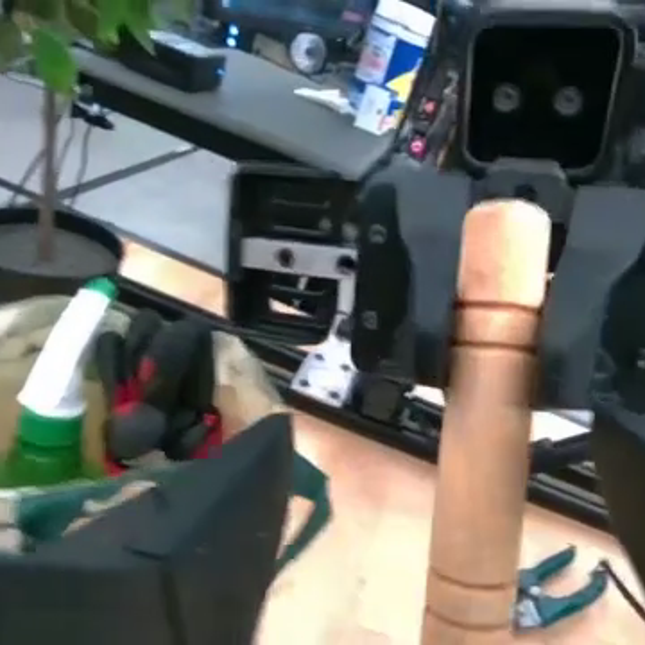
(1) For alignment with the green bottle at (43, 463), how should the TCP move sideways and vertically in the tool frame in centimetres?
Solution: left: 19; down: 11
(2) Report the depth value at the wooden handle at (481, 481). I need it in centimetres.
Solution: 10
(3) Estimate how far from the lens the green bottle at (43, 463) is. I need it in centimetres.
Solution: 30
